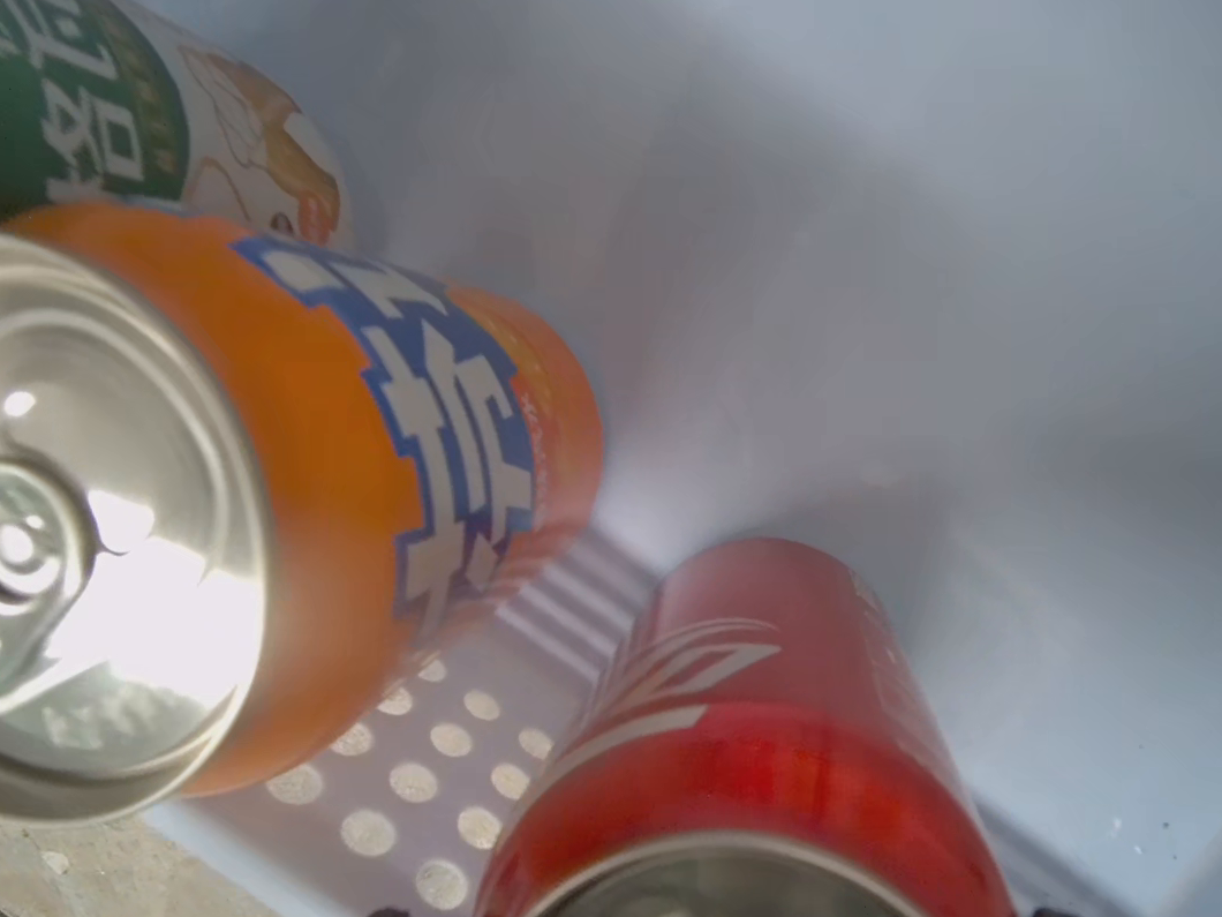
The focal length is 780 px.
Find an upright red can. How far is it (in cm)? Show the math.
Position in the image: (761, 765)
Edges: (498, 846), (987, 846)
Span in pixels = 987 - 498 = 489 px
Real span ≈ 5.4 cm
Depth = focal length · real span / span in pixels = 780 · 5.4 / 489 = 8.6 cm
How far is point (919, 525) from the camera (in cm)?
17.8
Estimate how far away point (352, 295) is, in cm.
9.5
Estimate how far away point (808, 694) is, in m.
0.093
